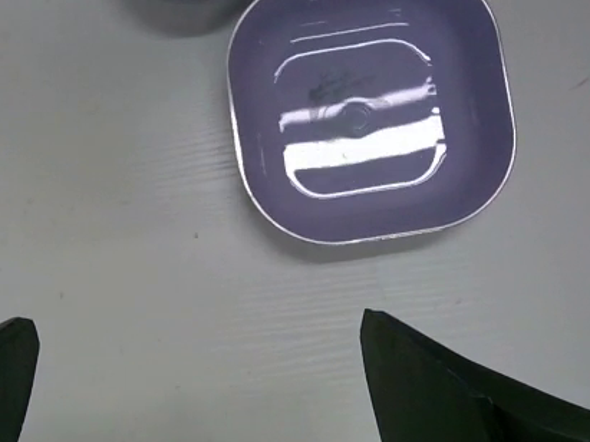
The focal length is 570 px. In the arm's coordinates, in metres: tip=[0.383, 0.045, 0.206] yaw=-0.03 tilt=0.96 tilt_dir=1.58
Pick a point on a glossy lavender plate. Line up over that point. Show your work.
Glossy lavender plate: at (373, 121)
Going straight down, the gripper lands at: (231, 314)
Gap right in the image ≈ 0.084 m
Gap up in the image ≈ 0.110 m
Image right, in the arm's axes = (cos(yaw), sin(yaw)) = (cos(-0.03), sin(-0.03)) = (1.000, -0.030)
Image up, in the arm's axes = (-sin(yaw), cos(yaw)) = (0.030, 1.000)
Move = gap right × image right + gap up × image up = 0.084 × (1.000, -0.030) + 0.110 × (0.030, 1.000) = (0.087, 0.107) m
Goal = tip + move = (0.383, 0.045) + (0.087, 0.107) = (0.470, 0.152) m
Length of the move = √(0.087² + 0.107²) = 0.138 m
Lined up already (within 0.02 m)? 0.138 ≥ 0.02, so no
